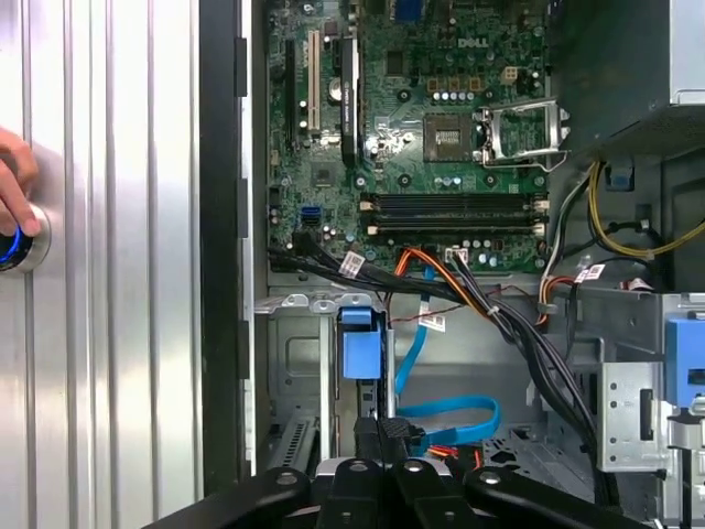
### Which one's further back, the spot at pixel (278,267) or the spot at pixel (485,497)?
the spot at pixel (278,267)

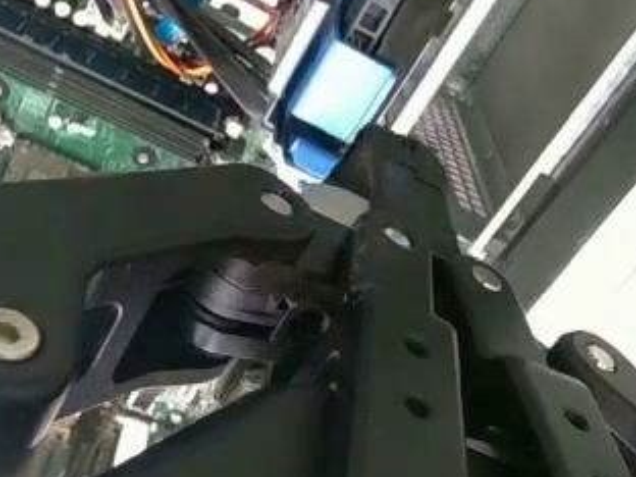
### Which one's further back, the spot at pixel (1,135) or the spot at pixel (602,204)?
the spot at pixel (1,135)

